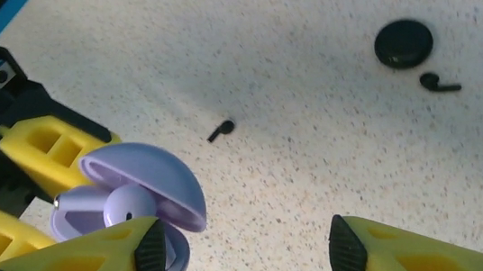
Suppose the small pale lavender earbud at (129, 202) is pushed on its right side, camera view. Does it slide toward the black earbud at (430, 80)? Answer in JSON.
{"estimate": "no"}
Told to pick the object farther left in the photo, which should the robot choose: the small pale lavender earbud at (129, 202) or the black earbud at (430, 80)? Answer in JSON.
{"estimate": "the small pale lavender earbud"}
